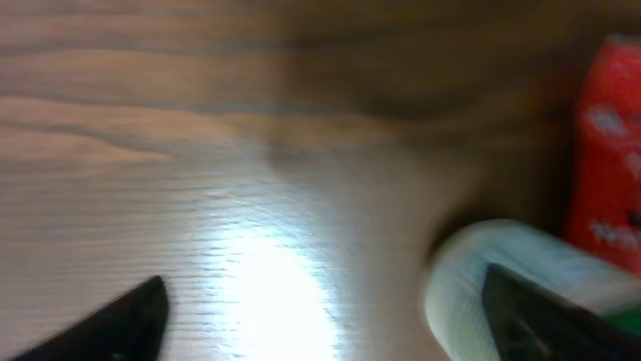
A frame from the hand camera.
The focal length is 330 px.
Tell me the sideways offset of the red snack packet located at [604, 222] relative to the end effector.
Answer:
Approximately 0.114 meters to the right.
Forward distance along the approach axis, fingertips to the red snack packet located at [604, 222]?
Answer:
About 0.039 meters, forward only.
